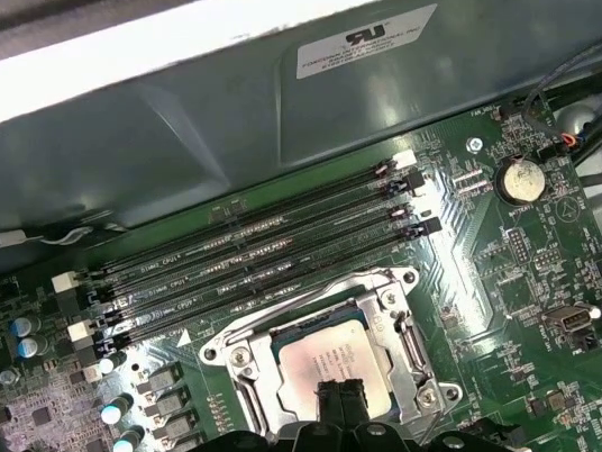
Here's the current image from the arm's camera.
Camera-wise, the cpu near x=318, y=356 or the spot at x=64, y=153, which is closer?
the spot at x=64, y=153

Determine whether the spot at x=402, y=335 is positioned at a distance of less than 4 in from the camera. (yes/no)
no

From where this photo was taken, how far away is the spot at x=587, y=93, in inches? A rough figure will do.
9 in

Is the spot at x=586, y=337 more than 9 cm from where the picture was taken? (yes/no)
yes

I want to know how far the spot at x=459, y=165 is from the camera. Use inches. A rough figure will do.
8 in

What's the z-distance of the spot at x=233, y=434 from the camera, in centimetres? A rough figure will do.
11 cm

